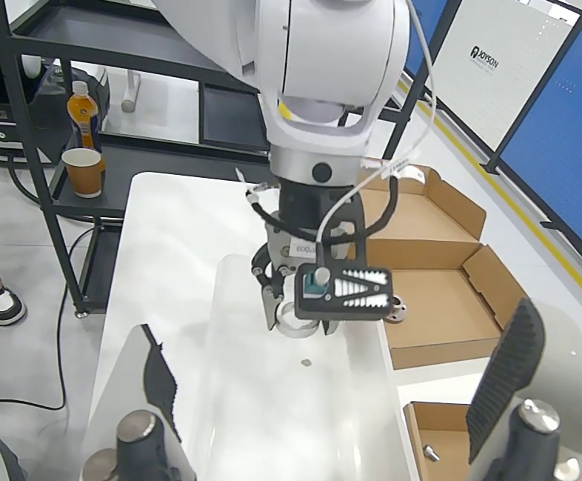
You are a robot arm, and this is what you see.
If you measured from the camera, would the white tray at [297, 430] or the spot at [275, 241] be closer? spot at [275, 241]
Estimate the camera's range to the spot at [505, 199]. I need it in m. 2.154
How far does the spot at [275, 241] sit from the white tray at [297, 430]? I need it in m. 0.217
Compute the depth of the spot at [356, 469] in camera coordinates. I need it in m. 0.357
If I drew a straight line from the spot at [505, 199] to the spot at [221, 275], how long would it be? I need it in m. 2.237
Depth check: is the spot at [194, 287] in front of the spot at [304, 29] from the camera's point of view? no
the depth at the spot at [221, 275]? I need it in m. 0.462
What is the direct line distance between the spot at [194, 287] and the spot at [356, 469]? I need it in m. 0.305
